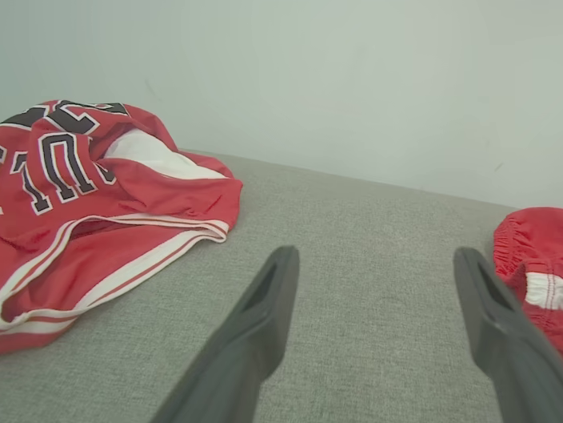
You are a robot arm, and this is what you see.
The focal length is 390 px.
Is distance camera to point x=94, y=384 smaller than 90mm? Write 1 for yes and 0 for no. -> 0
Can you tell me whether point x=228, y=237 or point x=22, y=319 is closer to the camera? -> Point x=22, y=319
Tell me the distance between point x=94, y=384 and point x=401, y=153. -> 549mm
